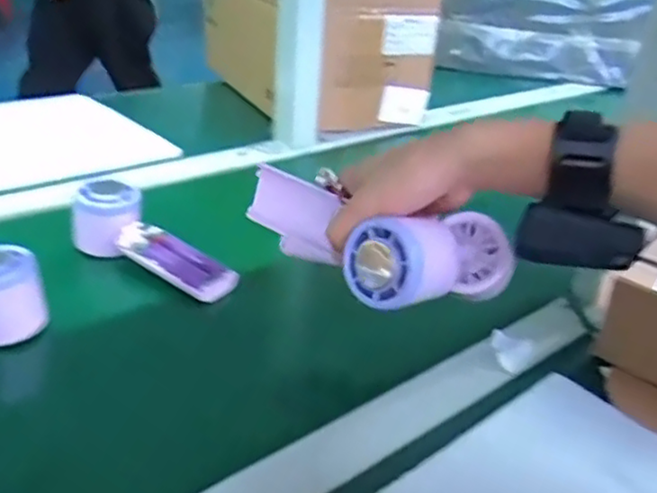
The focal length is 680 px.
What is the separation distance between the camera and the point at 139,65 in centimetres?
234.1

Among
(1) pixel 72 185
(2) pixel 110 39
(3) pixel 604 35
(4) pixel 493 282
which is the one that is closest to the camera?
(4) pixel 493 282

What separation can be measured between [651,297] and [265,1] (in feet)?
2.210

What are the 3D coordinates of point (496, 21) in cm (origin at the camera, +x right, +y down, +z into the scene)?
(31.8, -42.7, 128.3)

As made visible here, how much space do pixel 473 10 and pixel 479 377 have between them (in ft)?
3.136

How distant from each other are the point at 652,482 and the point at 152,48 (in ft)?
7.330

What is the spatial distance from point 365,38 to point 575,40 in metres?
0.578

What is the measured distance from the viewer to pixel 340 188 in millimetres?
468

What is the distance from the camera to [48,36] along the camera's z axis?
2.141 meters

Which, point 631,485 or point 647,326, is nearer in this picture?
point 631,485

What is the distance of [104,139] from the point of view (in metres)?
0.843

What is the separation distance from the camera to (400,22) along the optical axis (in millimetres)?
891

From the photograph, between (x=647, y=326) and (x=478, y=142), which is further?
(x=647, y=326)

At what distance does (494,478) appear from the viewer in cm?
39.2

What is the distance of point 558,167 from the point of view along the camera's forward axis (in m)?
0.400

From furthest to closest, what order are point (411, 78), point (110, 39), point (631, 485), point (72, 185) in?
point (110, 39), point (411, 78), point (72, 185), point (631, 485)

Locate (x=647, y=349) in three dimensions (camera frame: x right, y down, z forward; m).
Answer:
(0.224, 0.072, 0.475)

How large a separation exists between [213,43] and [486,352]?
838 millimetres

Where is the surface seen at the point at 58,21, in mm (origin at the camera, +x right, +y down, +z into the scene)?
(-843, -705, 2117)

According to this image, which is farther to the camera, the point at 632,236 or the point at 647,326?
the point at 647,326

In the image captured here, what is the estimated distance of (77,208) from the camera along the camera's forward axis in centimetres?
58.6

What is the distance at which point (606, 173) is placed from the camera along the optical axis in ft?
1.277

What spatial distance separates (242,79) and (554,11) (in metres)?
0.594
